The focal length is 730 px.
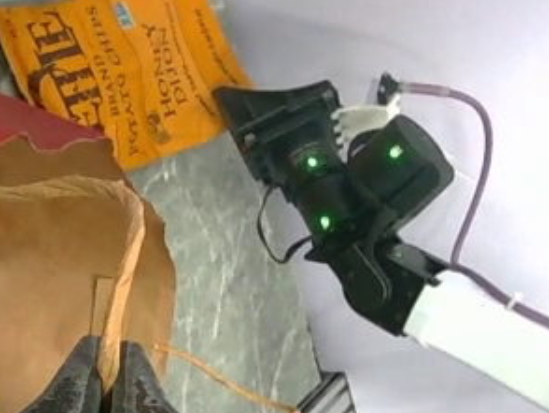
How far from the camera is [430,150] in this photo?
622 millimetres

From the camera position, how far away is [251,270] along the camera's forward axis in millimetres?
854

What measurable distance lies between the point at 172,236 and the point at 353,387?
1.319 ft

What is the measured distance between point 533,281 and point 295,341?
0.903 ft

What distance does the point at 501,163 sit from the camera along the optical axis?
84.4cm

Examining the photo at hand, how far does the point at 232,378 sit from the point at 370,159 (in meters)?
0.304

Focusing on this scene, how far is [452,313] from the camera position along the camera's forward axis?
1.959 feet

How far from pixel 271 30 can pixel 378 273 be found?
420mm

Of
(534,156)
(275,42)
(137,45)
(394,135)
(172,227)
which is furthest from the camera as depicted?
(275,42)

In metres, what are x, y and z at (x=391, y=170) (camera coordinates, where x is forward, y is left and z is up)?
(0.617, -0.091, 0.027)

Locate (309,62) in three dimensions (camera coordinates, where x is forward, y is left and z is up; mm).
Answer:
(911, -38, 171)

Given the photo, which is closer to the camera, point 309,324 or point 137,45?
point 137,45

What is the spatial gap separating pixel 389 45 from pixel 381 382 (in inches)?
16.79

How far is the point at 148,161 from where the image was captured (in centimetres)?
68.1

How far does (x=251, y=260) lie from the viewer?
2.811ft

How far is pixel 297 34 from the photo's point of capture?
35.77 inches

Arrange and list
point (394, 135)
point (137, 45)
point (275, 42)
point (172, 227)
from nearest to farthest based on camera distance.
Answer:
1. point (394, 135)
2. point (137, 45)
3. point (172, 227)
4. point (275, 42)

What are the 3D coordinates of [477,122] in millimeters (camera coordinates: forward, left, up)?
(846, -214, 88)

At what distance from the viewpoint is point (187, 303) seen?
744 mm

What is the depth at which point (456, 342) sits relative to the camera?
1.963 feet

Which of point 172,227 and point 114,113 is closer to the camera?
point 114,113

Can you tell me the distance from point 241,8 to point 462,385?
53.9cm
